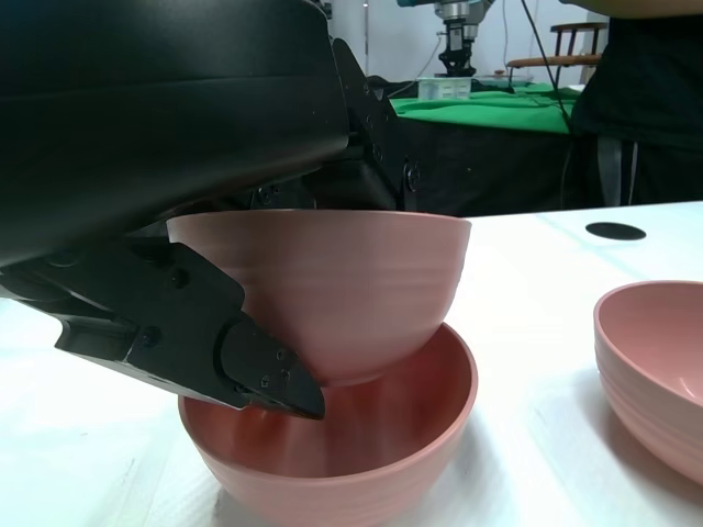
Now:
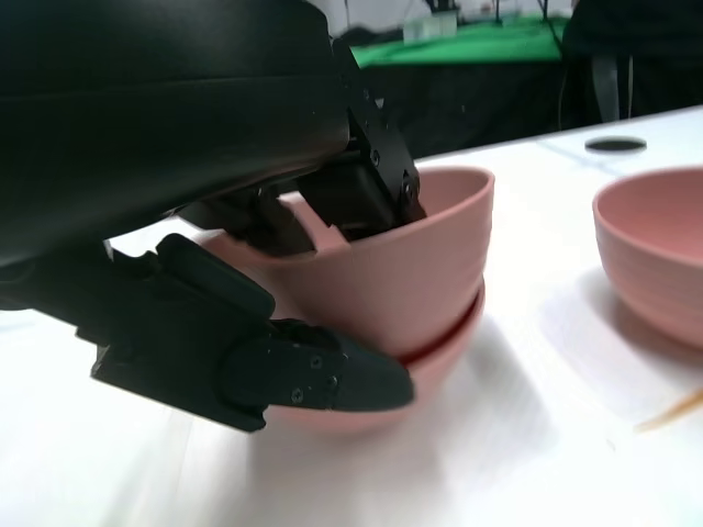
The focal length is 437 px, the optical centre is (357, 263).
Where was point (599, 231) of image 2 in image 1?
[601, 341]
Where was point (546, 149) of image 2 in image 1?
[547, 225]
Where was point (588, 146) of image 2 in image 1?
[588, 228]
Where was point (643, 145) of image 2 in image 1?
[642, 235]
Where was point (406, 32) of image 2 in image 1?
[421, 89]
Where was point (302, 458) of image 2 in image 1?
out of view
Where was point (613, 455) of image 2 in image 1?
out of view
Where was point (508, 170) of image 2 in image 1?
[508, 243]
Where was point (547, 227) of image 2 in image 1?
[544, 313]
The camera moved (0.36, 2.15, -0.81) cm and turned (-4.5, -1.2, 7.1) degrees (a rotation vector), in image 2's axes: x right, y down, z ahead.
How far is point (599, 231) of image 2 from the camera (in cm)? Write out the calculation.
Same point in image 1: (601, 341)
Lens distortion: small
Corrected for the turn = (601, 341) rotated by (4.5, 1.2, -7.1) degrees = (617, 276)
Parallax in y = 276 - 231 = 45 px
Pixels from centre = 276 - 263 = 13 px
Depth = (focal length * move down - pixels from centre * move ahead) / parallax = (437 * 2.15 - 13 * (-0.81)) / 45 = (939.55 - (-10.53)) / 45 = 950.08 / 45 = 21.1 cm
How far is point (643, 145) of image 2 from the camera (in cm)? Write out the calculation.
Same point in image 1: (642, 235)
Lens distortion: small
Corrected for the turn = (642, 235) rotated by (4.5, 1.2, -7.1) degrees = (651, 163)
Parallax in y = 163 - 145 = 18 px
Pixels from centre = 163 - 263 = -100 px
Depth = (focal length * move down - pixels from centre * move ahead) / parallax = (437 * 2.15 - (-100) * (-0.81)) / 18 = (939.55 - 81) / 18 = 858.55 / 18 = 47.7 cm
